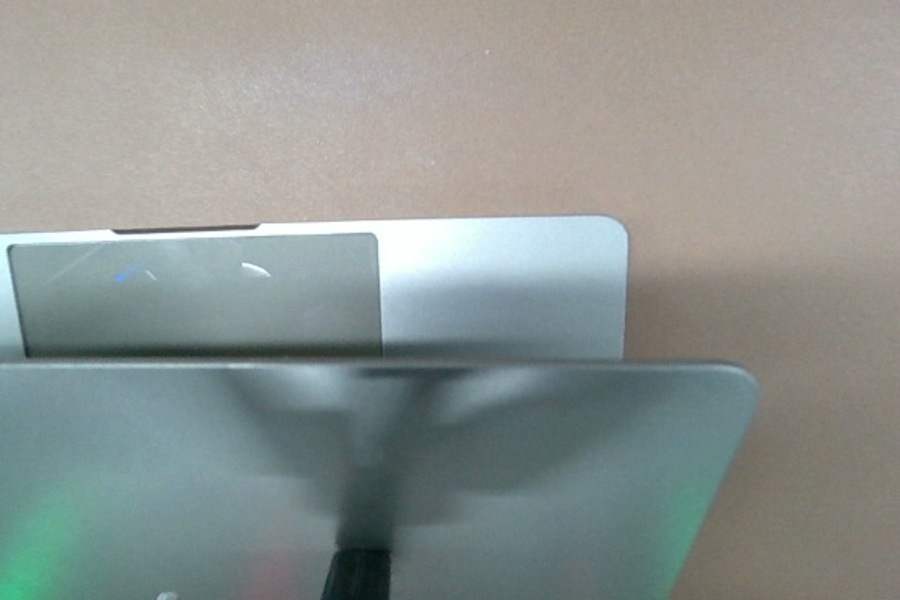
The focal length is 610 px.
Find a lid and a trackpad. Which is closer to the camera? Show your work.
Lid: at (180, 477), depth ≈ 14.7 cm
Trackpad: at (196, 289), depth ≈ 21.7 cm
Compare the depths: 14.7 < 21.7
Closer to the camera: lid
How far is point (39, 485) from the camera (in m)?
0.152
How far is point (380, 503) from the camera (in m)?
0.148
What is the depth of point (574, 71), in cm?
19.9
